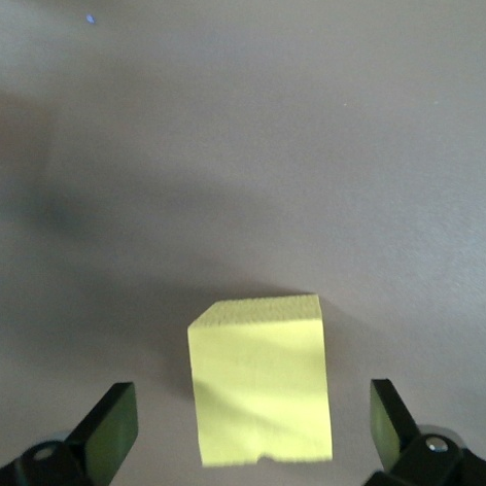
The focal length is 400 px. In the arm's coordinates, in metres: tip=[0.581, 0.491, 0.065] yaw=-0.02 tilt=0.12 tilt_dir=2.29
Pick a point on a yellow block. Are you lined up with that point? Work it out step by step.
Yellow block: pixel (261, 379)
Going straight down, the gripper lands at: (256, 378)
Error right in the image ≈ 0.001 m
Error up in the image ≈ -0.001 m
Image right, in the arm's axes = (cos(yaw), sin(yaw)) = (cos(-0.02), sin(-0.02)) = (1.000, -0.020)
Image up, in the arm's axes = (-sin(yaw), cos(yaw)) = (0.020, 1.000)
Move = error right × image right + error up × image up = 0.001 × (1.000, -0.020) + (-0.001) × (0.020, 1.000) = (0.001, -0.001) m
Target = tip + move = (0.581, 0.491) + (0.001, -0.001) = (0.582, 0.490) m
Distance to move = √(0.001² + (-0.001)²) = 0.001 m
Lined up (within 0.02 m)? 0.001 < 0.02, so yes
